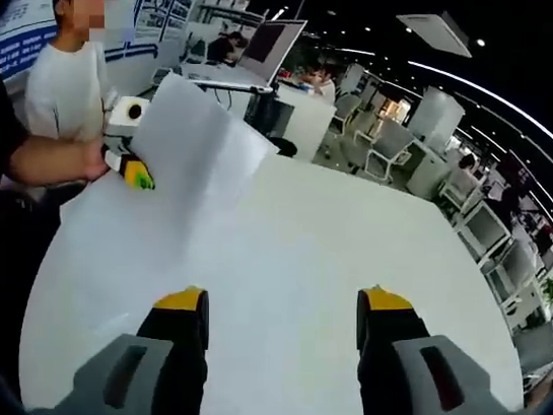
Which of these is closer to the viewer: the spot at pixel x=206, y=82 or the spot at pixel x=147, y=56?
spot at pixel x=206, y=82
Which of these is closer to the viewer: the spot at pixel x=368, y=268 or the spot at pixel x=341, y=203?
spot at pixel x=368, y=268
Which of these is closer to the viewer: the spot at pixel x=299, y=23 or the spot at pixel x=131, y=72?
spot at pixel x=299, y=23
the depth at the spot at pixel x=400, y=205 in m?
0.631
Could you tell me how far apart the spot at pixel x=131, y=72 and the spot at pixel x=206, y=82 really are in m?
2.454
